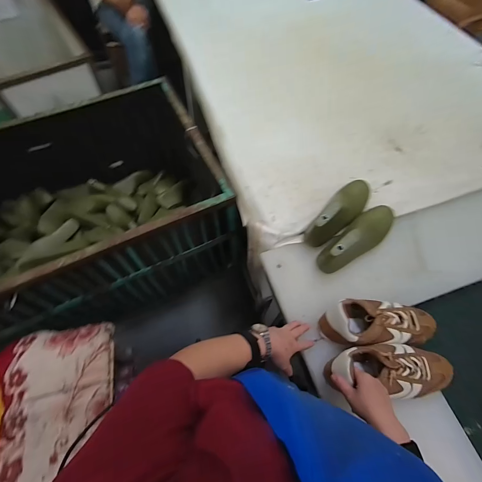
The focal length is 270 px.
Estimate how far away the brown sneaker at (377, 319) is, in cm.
58.1
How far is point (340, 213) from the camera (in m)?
0.670
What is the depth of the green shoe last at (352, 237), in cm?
67.4
